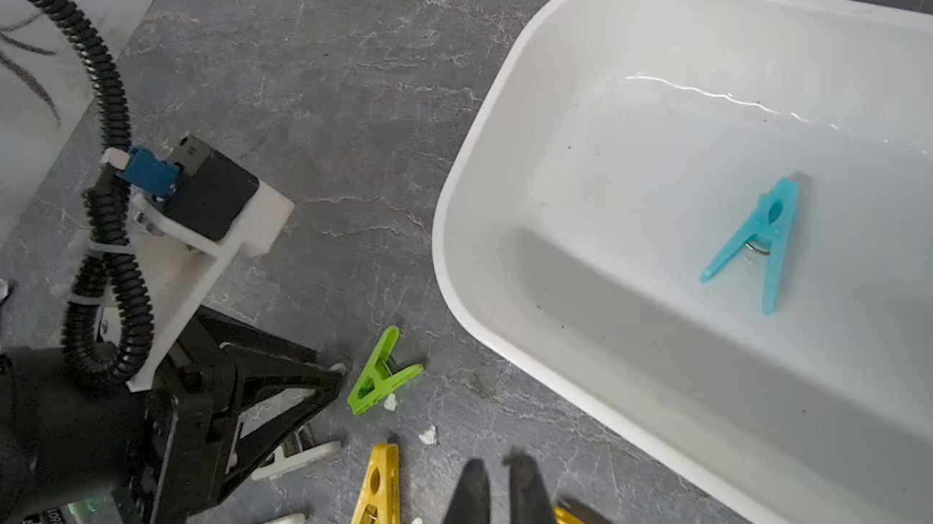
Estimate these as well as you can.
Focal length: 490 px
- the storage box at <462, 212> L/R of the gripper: Left.
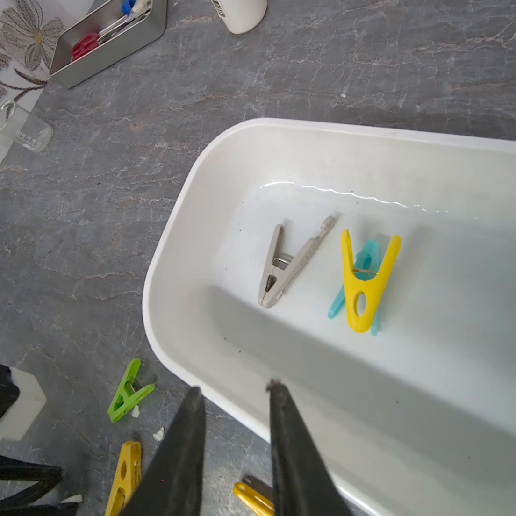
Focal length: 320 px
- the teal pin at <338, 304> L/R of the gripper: Right.
